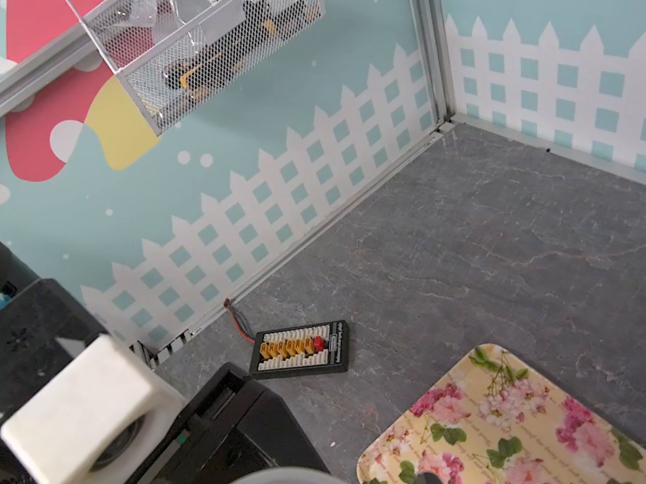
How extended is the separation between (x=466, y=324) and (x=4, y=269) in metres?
0.499

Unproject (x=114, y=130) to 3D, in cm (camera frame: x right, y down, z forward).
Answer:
(-29.9, -14.8, 58.3)

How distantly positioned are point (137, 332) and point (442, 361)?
532 millimetres

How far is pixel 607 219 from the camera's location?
1.872 ft

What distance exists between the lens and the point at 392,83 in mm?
808

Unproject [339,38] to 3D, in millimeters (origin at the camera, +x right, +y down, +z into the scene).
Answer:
(22, -308, 717)

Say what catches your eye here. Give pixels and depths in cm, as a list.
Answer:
- small connector board [301,348]: 57.7 cm

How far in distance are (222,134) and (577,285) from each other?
529 millimetres

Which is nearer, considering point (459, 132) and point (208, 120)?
point (208, 120)

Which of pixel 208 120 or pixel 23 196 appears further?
pixel 208 120

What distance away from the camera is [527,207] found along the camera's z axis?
0.628m

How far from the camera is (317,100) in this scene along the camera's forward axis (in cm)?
74.0

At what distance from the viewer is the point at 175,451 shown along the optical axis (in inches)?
5.86

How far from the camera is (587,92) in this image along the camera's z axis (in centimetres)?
63.2

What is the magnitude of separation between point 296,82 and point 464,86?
1.055 feet

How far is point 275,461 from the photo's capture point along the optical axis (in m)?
0.147

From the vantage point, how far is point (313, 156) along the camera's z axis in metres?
0.782

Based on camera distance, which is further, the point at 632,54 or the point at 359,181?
the point at 359,181
